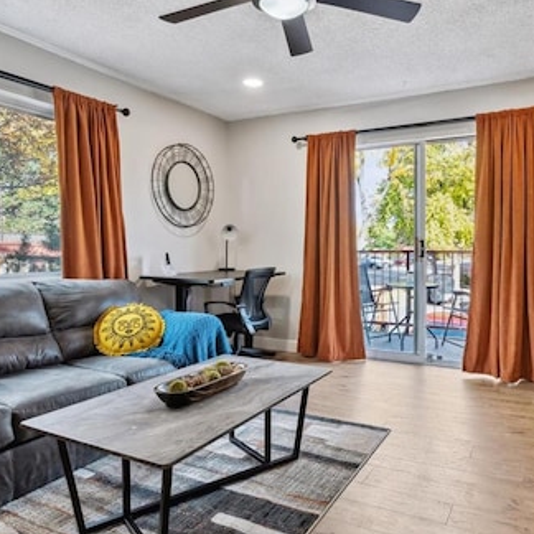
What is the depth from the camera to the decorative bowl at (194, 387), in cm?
190.9
